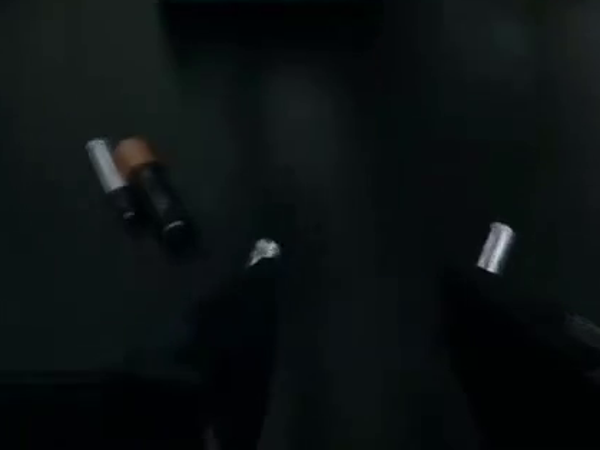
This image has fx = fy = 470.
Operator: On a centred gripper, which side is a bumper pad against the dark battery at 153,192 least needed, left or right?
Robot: right
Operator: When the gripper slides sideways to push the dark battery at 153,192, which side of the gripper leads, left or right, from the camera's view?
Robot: left
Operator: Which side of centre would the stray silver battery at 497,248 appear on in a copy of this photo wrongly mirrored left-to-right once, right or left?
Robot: left
